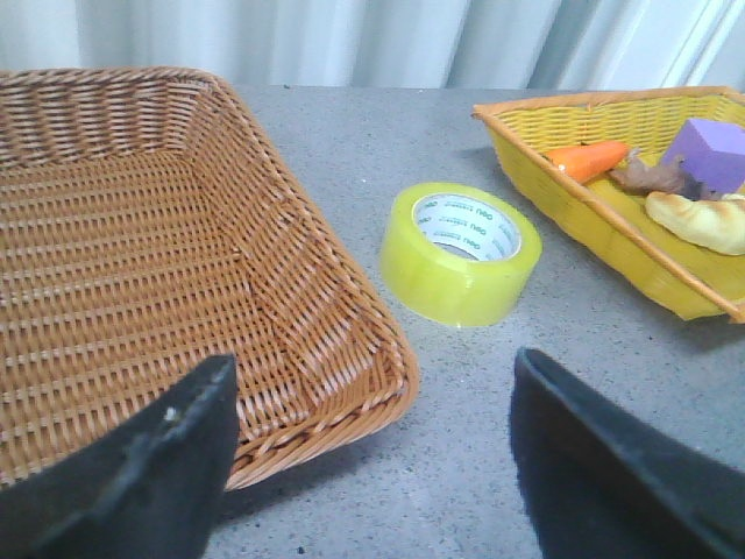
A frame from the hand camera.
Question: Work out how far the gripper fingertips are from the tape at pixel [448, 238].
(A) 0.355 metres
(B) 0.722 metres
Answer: A

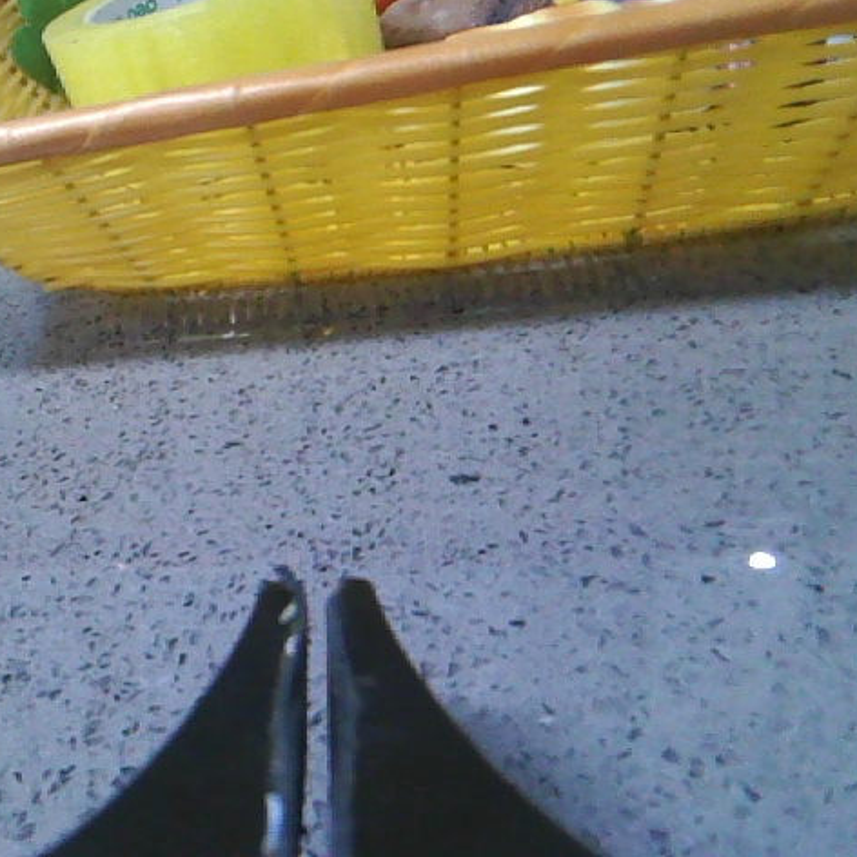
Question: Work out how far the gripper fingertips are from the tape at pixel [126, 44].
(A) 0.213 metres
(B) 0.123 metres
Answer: A

